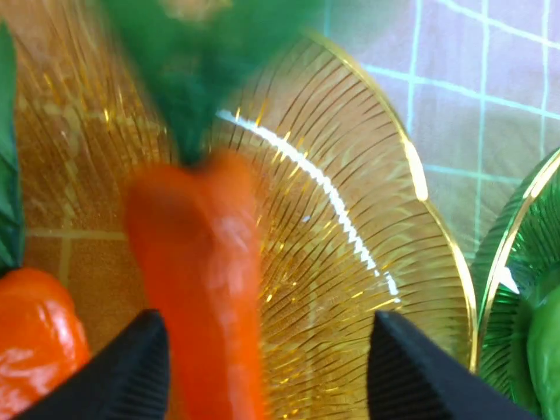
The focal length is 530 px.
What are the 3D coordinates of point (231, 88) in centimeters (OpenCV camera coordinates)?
(-1.5, -3.8, 16.4)

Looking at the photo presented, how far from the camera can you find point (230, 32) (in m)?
0.160

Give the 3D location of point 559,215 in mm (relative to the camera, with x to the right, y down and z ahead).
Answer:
(144, 3, 279)

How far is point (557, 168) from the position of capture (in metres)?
0.249

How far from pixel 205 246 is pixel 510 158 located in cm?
20.6

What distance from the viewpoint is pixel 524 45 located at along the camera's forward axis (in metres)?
0.305

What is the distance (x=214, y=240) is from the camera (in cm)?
15.5

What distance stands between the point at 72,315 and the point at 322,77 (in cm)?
11.4

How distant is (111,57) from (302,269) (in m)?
0.107

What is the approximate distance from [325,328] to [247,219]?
79 millimetres

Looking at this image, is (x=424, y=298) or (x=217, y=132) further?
(x=424, y=298)

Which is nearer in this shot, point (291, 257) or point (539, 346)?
point (291, 257)

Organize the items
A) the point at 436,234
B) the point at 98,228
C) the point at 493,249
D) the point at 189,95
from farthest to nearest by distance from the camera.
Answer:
the point at 493,249
the point at 436,234
the point at 98,228
the point at 189,95

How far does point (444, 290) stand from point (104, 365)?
15.7 cm

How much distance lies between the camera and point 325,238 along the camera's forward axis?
0.687 ft

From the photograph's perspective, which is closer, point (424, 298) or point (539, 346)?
point (424, 298)

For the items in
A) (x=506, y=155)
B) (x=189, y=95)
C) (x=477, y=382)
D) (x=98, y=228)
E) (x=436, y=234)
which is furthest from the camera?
(x=506, y=155)

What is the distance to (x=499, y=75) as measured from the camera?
29.3 centimetres

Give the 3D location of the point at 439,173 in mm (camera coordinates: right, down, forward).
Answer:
(80, -18, 268)

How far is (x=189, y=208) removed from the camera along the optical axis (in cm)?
15.4

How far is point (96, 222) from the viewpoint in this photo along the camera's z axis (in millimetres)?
177

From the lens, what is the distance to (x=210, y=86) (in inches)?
6.24

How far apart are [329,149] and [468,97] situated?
4.82 inches
